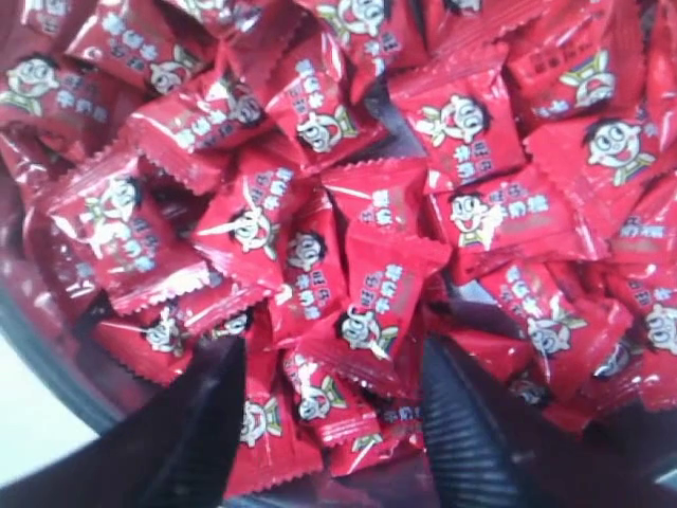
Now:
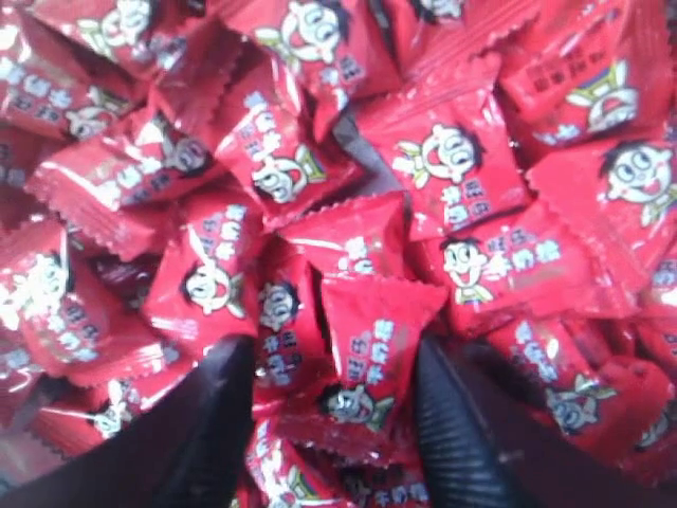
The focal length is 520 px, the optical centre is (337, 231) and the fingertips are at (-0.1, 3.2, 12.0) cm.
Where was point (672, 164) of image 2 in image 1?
[641, 137]
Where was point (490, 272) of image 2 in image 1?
[489, 219]
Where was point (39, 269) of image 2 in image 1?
[111, 190]
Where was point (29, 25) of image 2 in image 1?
out of view
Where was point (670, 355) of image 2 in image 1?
[632, 297]
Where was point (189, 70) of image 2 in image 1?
[257, 35]
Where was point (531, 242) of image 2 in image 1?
[524, 196]
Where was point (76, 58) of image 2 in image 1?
[165, 20]
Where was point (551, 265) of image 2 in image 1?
[540, 214]
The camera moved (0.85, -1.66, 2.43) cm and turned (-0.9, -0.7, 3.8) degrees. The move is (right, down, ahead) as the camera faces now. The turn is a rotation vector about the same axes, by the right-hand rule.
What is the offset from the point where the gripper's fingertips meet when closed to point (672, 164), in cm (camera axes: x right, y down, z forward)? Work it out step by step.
In image 1: (641, 137)
Lens distortion: small
Corrected for the turn = (641, 137) rotated by (0.9, 0.7, -3.8) degrees = (643, 107)
Shift in y = 107 - 164 = -57 px
Pixels from centre = 107 - 231 = -124 px
Depth = (focal length · move down - pixels from centre · move ahead) / shift = (520 · (-1.66) - (-124) · 2.43) / (-57) = (-863.2 - (-301.32)) / (-57) = -561.88 / (-57) = 9.9 cm
Right of the camera = (x - centre x) · depth / focal length = (672 - 337) · 9.9 / 520 = 6.4 cm
Down from the camera = (y - centre y) · depth / focal length = (164 - 231) · 9.9 / 520 = -1.3 cm
Offset = (right, down, depth) - fingertips = (6.4, -1.3, 9.9) - (-0.1, 3.2, 12.0) = (6.5, -4.5, -2.1) cm
Between the fingers? no
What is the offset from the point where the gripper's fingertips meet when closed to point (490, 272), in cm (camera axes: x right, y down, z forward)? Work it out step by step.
In image 1: (489, 219)
Lens distortion: small
Corrected for the turn = (489, 219) rotated by (0.9, 0.7, -3.8) degrees = (495, 200)
Shift in y = 200 - 272 = -72 px
Pixels from centre = 200 - 231 = -31 px
Depth = (focal length · move down - pixels from centre · move ahead) / shift = (520 · (-1.66) - (-31) · 2.43) / (-72) = (-863.2 - (-75.33)) / (-72) = -787.87 / (-72) = 10.9 cm
Right of the camera = (x - centre x) · depth / focal length = (490 - 337) · 10.9 / 520 = 3.2 cm
Down from the camera = (y - centre y) · depth / focal length = (272 - 231) · 10.9 / 520 = 0.9 cm
Offset = (right, down, depth) - fingertips = (3.2, 0.9, 10.9) - (-0.1, 3.2, 12.0) = (3.3, -2.3, -1.1) cm
Between the fingers? no
